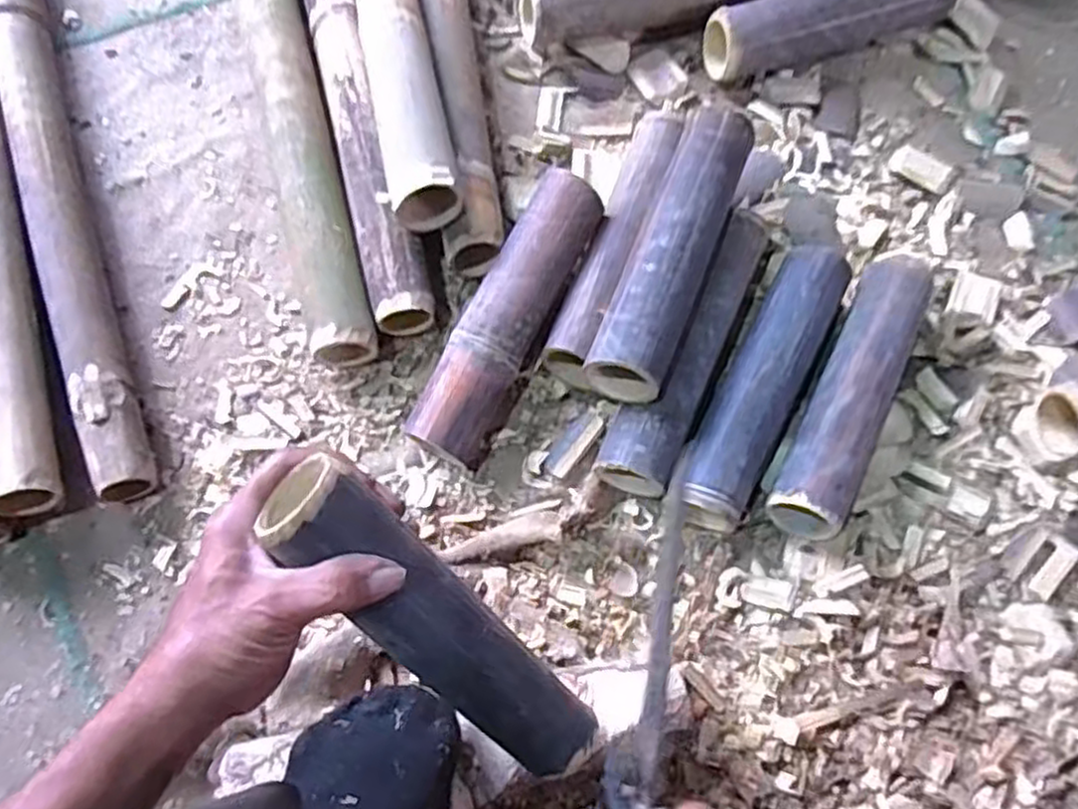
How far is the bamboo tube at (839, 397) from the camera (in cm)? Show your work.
Endpoints: (905, 254), (797, 536)
True size: about 25.3 cm
Apparent size = sqrt((905 - 797)^2 + (536 - 254)^2) = 302 px
Focal length: about 750 px
Depth = focal length * true size / apparent size = 750 * 25.3 / 302 = 62.8 cm
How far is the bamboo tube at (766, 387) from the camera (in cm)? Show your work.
Endpoints: (827, 247), (697, 522)
True size: about 25.7 cm
Apparent size = sqrt((827 - 697)^2 + (522 - 247)^2) = 304 px
Depth = focal length * true size / apparent size = 750 * 25.7 / 304 = 63.4 cm
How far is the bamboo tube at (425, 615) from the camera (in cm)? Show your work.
Endpoints: (280, 479), (572, 771)
True size: about 24.2 cm
Apparent size = sqrt((572 - 280)^2 + (771 - 479)^2) = 413 px
Depth = focal length * true size / apparent size = 750 * 24.2 / 413 = 43.9 cm
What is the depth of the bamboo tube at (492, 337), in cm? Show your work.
Endpoints: (576, 175), (437, 456)
True size: about 26.7 cm
Apparent size = sqrt((576 - 437)^2 + (456 - 175)^2) = 313 px
Depth = focal length * true size / apparent size = 750 * 26.7 / 313 = 64.0 cm
